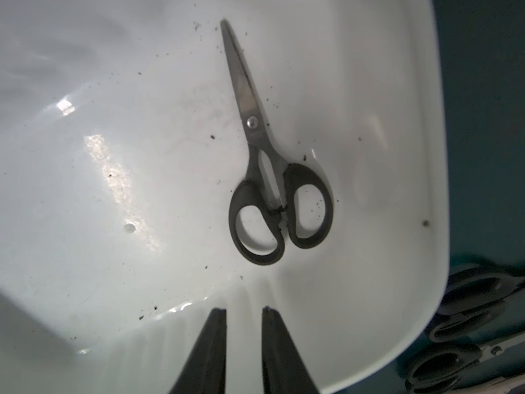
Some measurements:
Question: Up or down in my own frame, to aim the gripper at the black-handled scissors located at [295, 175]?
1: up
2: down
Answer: 1

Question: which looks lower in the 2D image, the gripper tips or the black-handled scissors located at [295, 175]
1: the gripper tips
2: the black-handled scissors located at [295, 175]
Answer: 1

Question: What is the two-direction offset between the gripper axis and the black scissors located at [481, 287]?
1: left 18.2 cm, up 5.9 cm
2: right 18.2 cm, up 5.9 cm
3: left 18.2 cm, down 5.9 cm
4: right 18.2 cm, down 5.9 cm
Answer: 4

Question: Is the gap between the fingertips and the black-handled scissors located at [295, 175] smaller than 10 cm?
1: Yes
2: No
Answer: 1

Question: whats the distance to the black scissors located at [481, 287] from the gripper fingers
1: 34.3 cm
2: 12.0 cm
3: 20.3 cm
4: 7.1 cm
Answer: 3

